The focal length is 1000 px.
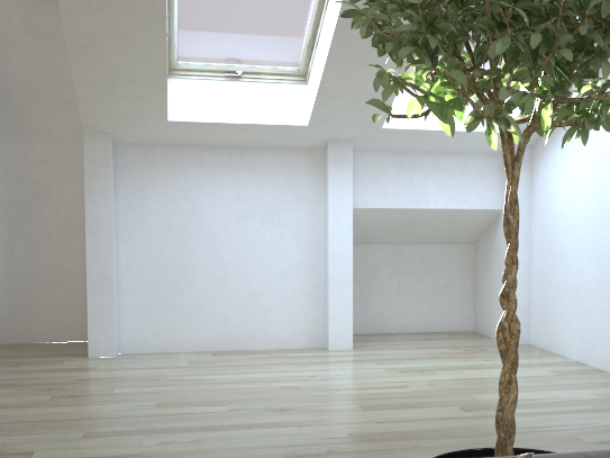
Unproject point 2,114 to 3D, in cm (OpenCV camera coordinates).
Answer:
(-246, -93, 891)

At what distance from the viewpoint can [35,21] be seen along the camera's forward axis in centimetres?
893

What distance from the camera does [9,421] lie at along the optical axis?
18.7 ft

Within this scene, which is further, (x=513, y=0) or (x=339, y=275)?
(x=339, y=275)

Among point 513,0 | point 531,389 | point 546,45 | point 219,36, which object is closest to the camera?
point 546,45

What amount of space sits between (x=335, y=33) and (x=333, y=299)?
7.97ft

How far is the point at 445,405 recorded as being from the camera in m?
5.85

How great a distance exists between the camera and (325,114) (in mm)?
7804

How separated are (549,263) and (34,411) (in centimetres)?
417

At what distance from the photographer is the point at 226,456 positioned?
476 centimetres

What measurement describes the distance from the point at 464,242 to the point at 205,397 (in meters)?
3.89

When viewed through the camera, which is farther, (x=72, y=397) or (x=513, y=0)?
(x=72, y=397)

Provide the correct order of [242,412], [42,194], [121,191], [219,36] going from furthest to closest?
[42,194]
[121,191]
[219,36]
[242,412]

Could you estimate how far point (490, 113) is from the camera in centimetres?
213

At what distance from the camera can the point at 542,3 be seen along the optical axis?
2.09m

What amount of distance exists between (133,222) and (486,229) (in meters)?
3.11

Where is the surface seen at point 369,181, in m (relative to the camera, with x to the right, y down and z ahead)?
(0.54, -0.40, 8.46)

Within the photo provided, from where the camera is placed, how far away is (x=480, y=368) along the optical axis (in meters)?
7.20

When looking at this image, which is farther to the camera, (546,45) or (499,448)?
(499,448)

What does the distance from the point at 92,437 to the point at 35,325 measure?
12.8 feet

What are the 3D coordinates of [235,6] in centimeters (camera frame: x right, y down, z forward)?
(-46, -151, 711)

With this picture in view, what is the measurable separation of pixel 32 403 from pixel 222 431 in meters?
1.48

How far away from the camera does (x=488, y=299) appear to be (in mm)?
9035
